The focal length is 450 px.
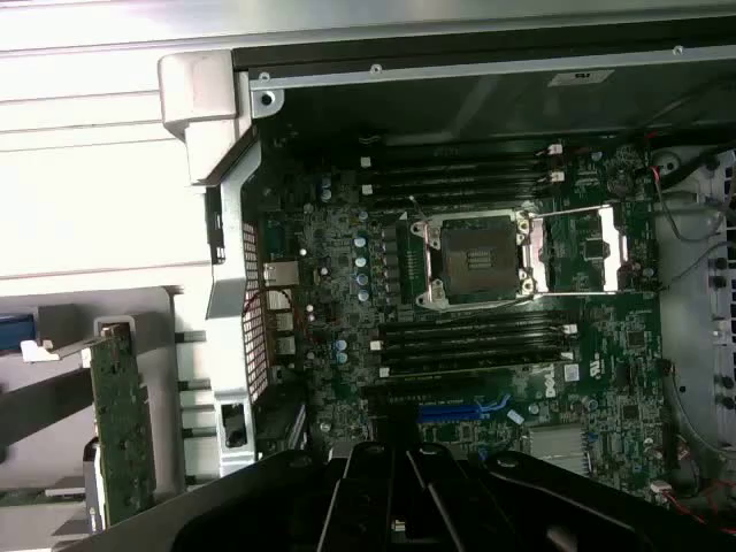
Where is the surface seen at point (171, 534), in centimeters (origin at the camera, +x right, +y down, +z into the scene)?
(-3.2, 4.2, 7.4)

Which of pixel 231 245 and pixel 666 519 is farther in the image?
pixel 231 245

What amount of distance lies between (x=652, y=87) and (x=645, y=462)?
0.933 feet

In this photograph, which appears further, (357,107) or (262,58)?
(357,107)

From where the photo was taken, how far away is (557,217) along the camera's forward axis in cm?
35.4

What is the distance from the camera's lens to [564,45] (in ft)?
0.68

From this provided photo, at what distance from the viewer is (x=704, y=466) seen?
1.189 feet

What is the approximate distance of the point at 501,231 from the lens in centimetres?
35.3

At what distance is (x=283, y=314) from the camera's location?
0.34 metres

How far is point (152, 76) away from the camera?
366 mm

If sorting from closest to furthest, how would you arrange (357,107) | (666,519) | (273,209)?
(666,519)
(357,107)
(273,209)

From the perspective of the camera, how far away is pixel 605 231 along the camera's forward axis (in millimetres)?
307

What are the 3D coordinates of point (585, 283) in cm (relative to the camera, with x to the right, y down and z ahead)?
(17.3, 0.1, 35.7)

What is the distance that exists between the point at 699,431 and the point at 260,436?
0.36 meters

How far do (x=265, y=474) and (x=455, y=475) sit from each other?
1.59 inches

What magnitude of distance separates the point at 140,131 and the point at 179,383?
0.686 feet

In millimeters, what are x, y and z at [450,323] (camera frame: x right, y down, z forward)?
(65, 33, 354)

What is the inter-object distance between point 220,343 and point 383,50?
5.91 inches

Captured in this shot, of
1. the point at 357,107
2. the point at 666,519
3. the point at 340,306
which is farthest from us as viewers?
the point at 340,306

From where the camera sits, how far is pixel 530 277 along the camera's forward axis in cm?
35.0

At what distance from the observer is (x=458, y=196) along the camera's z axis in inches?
13.85

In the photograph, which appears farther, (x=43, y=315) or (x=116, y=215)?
(x=116, y=215)

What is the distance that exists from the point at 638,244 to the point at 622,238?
7.6 centimetres
